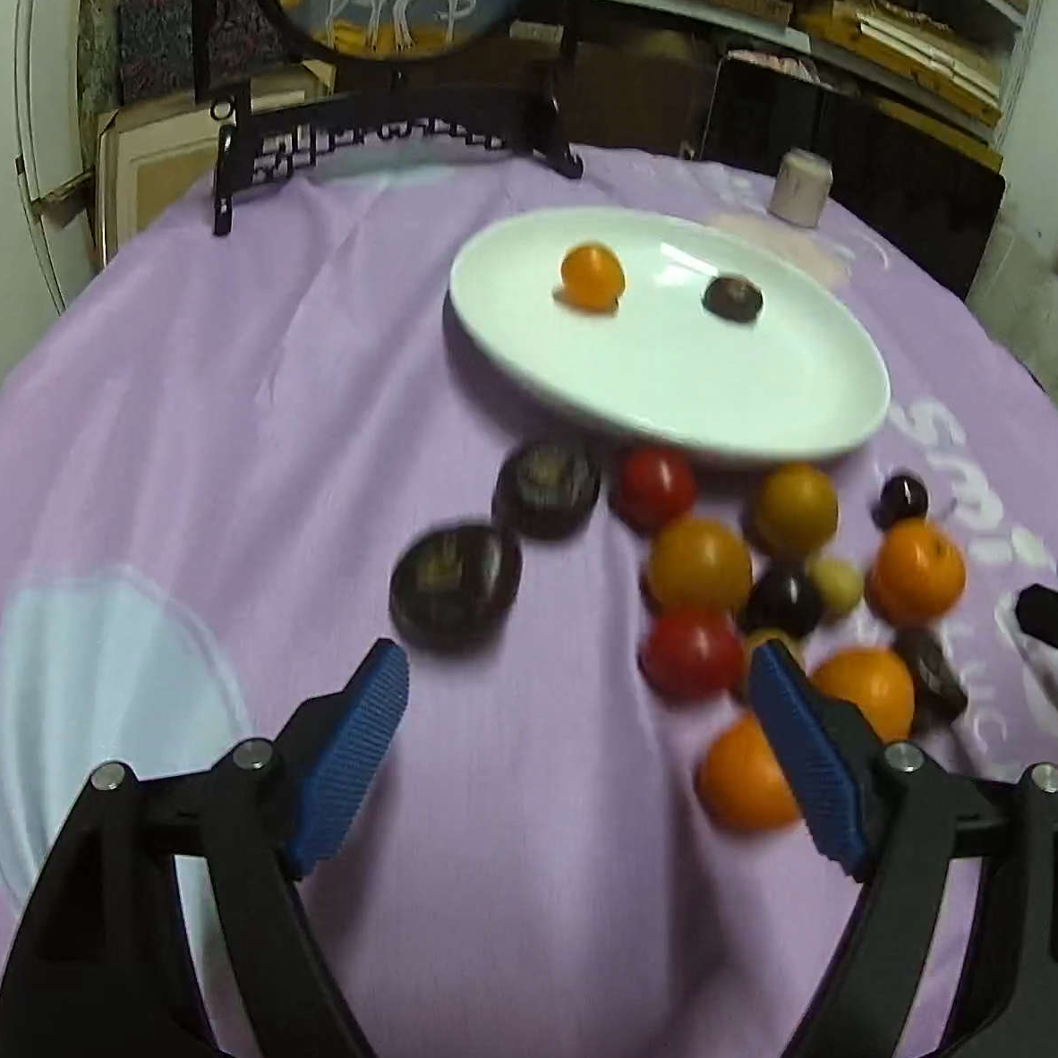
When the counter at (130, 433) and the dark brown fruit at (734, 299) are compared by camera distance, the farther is the dark brown fruit.
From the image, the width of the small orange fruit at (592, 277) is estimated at 39 mm.
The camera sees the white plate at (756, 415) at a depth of 271 mm.
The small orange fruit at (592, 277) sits 290 mm from the camera.
